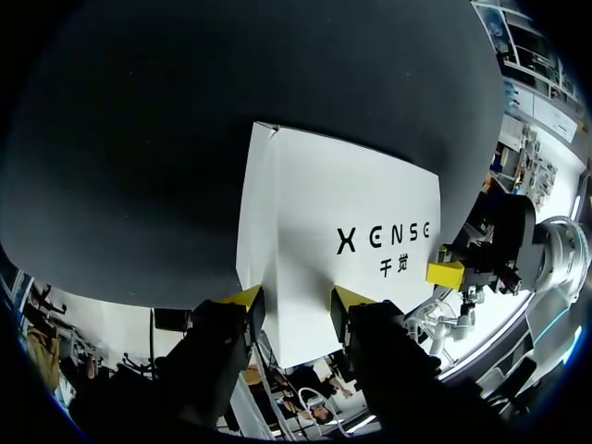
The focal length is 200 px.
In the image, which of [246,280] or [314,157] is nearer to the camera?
[314,157]

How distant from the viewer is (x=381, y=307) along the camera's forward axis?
3.03 inches

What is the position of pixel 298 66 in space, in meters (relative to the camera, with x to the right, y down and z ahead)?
(0.000, -0.109, 0.110)

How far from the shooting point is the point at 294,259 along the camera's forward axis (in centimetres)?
10.5

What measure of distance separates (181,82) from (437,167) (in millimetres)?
326

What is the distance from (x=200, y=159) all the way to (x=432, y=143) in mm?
272

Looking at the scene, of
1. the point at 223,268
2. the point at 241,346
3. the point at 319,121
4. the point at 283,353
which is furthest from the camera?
the point at 223,268

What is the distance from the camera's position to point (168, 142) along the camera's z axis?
0.347 ft

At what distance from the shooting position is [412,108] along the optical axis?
16.4cm

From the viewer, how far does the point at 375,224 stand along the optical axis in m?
0.135

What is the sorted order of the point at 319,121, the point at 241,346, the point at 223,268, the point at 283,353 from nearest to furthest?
the point at 241,346
the point at 283,353
the point at 319,121
the point at 223,268

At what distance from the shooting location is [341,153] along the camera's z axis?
117 millimetres

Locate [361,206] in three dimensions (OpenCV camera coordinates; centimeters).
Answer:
(4.3, -0.7, 12.7)

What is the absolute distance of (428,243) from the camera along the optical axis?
0.194 m

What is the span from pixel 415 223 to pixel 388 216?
0.050 meters

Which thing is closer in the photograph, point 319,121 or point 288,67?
point 288,67

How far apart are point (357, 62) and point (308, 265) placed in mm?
163

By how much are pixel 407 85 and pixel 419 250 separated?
0.581 feet

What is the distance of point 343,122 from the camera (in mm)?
148

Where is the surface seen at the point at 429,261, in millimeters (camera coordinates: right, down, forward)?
(168, 56, 205)

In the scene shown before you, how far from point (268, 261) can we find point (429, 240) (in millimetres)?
195

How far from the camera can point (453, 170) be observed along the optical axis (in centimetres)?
26.8
